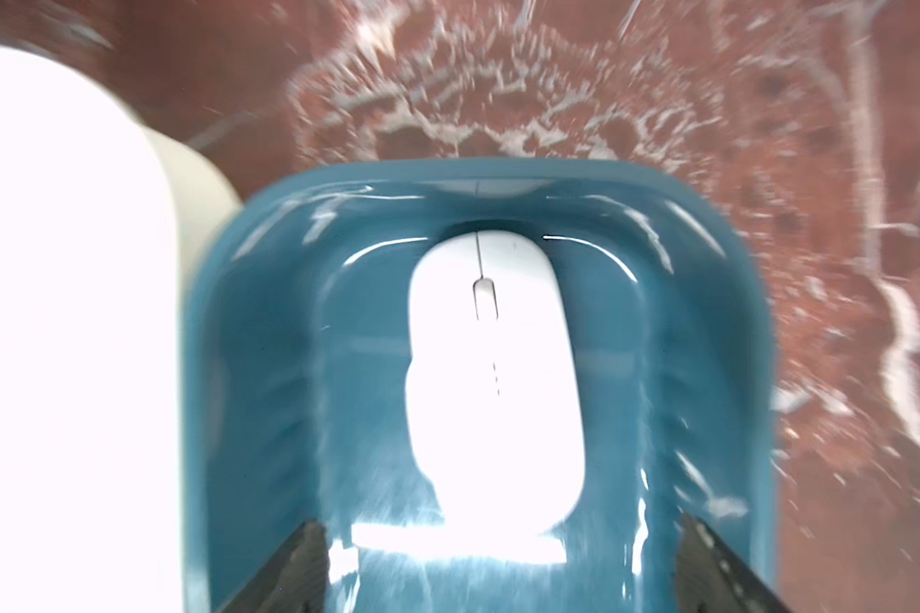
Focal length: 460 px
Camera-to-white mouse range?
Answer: 16.6 cm
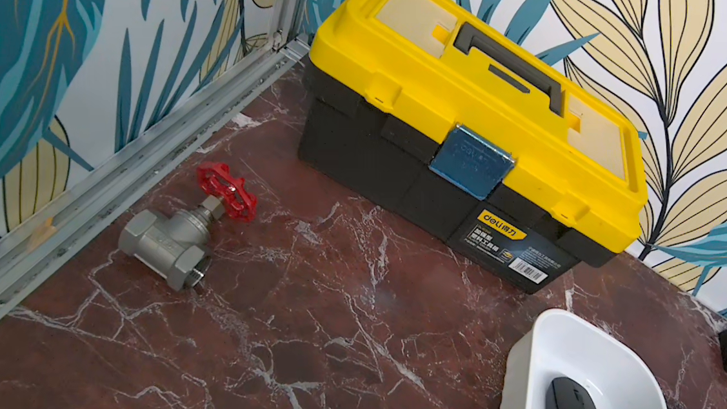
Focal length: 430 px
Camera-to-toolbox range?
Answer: 39.3 cm
